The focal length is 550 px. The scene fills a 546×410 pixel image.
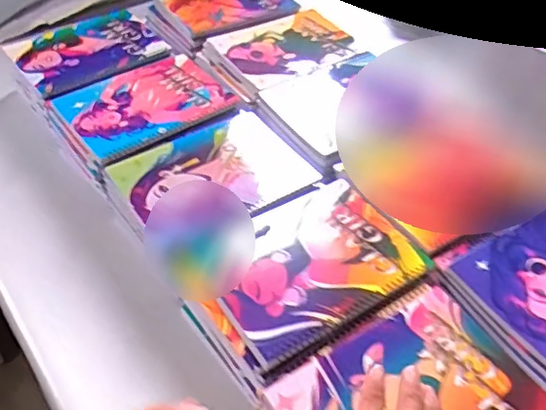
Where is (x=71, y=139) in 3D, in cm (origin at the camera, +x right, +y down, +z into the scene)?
(-24.3, -7.9, 65.5)

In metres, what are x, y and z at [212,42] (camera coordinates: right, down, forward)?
(-0.088, -0.234, 0.784)

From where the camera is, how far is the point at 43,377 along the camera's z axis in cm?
54.1

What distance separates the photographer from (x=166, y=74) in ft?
2.404

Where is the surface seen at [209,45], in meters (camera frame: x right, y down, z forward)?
(-0.092, -0.230, 0.785)

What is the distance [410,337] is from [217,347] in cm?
17.9

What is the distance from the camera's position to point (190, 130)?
0.658 metres

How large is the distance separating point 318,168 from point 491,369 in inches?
11.15

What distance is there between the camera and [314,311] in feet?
1.626

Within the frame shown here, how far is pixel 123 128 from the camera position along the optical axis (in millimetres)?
659

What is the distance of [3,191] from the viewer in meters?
0.667

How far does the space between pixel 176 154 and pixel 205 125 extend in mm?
58

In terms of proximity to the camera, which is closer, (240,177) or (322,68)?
(240,177)

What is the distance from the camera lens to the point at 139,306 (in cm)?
62.1

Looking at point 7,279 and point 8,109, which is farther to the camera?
point 8,109

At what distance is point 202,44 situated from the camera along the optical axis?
0.804 metres

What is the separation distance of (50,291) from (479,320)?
448 millimetres

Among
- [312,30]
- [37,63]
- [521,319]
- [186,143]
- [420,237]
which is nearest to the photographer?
[521,319]

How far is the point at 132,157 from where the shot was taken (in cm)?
62.2

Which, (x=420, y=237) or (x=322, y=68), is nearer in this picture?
(x=420, y=237)

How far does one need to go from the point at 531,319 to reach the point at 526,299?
23 millimetres

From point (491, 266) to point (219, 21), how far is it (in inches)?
21.27

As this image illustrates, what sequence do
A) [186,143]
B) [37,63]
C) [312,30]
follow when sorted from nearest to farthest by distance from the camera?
[186,143] < [37,63] < [312,30]
